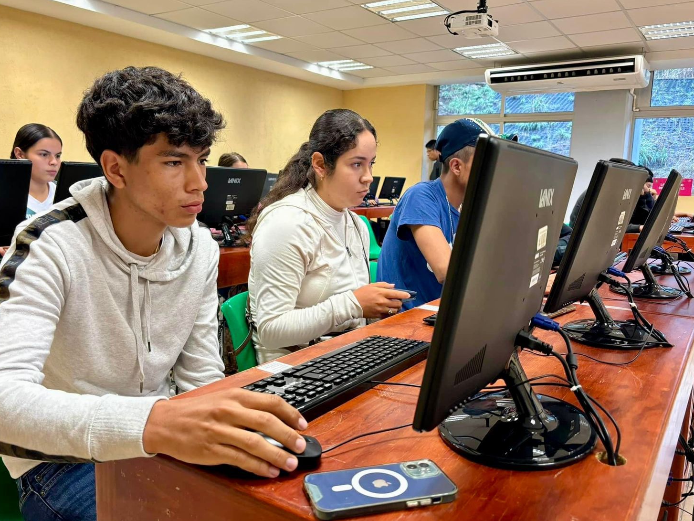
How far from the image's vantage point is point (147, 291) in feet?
3.43

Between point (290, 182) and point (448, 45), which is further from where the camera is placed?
point (448, 45)

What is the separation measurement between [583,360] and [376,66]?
7569mm

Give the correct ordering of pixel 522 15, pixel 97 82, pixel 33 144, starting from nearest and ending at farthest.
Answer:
pixel 97 82 < pixel 33 144 < pixel 522 15

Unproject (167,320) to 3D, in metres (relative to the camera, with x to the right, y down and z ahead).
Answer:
(-0.36, 0.12, 1.09)

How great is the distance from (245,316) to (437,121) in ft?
28.7

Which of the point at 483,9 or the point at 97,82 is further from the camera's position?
the point at 483,9

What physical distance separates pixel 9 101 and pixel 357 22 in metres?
3.64

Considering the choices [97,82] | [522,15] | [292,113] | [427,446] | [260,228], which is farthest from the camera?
[292,113]

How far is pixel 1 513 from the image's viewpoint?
957 millimetres

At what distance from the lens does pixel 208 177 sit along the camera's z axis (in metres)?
2.85

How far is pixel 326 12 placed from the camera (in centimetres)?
555

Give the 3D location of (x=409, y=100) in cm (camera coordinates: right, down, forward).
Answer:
(108, -276, 949)

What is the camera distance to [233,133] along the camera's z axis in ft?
26.3

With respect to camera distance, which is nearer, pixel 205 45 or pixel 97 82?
pixel 97 82

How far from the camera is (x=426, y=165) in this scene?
31.7 feet

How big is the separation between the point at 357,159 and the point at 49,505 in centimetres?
121

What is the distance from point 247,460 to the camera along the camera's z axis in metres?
0.61

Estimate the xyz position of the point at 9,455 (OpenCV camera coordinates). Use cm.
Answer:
(-44, 25, 71)

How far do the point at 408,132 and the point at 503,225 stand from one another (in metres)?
9.36

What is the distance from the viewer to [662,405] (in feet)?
2.88

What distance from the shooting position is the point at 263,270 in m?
1.47

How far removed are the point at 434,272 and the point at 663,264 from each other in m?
1.12
